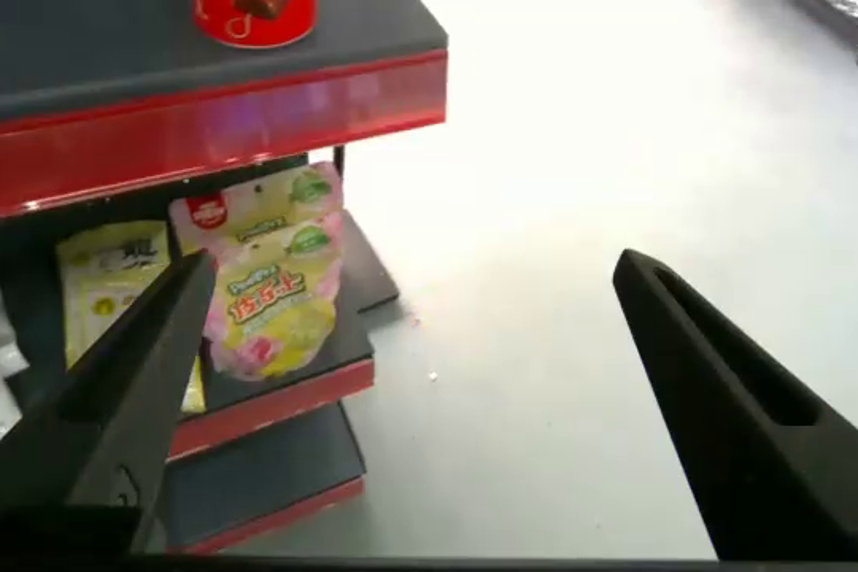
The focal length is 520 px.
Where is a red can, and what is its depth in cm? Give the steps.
Location: (243, 23)
Opposite edges: (199, 24), (315, 24)
Size in pixels = 315 - 199 = 116 px
True size: about 5.9 cm
Distance from the camera = focal length * true size / size in pixels = 520 * 5.9 / 116 = 26.4 cm
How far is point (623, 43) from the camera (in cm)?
200.7
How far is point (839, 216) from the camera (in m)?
1.51
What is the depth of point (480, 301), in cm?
130.4
